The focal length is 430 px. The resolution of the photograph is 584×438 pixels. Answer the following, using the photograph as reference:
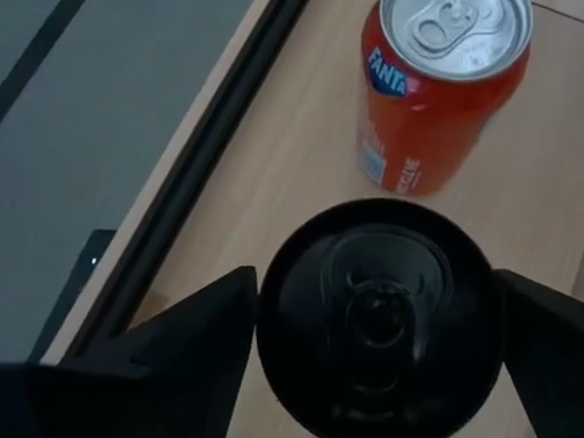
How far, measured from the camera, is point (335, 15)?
0.333 metres

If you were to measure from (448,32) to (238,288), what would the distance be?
11.5 cm

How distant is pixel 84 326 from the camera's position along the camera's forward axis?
291mm

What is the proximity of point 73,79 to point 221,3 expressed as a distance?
1.684ft

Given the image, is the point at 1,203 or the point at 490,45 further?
the point at 1,203

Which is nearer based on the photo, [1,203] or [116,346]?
[116,346]

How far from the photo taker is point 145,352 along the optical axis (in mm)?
65

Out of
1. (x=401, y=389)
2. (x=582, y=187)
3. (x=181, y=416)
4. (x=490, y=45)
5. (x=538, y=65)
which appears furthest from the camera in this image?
(x=538, y=65)

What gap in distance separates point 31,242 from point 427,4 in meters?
1.370

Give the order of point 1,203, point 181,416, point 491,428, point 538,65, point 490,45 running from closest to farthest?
point 181,416, point 490,45, point 491,428, point 538,65, point 1,203

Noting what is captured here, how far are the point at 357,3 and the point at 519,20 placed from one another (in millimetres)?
208

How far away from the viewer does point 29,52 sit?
4.745 feet

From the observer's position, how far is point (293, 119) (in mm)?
276

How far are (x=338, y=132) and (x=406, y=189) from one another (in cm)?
6.0

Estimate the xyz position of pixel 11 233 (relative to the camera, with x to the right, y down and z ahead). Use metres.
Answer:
(-0.774, 0.041, 1.292)

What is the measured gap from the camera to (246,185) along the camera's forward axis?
31.4 cm

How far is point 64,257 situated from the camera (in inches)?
49.34

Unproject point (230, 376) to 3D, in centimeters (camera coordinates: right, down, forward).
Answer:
(-1.2, 3.1, 8.8)

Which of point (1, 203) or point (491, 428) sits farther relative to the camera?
point (1, 203)

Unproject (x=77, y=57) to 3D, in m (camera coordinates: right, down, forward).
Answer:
(-0.660, -0.502, 1.420)

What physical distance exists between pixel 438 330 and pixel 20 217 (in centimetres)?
144.2

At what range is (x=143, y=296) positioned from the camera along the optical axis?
0.998ft

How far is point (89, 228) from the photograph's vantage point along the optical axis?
1266mm
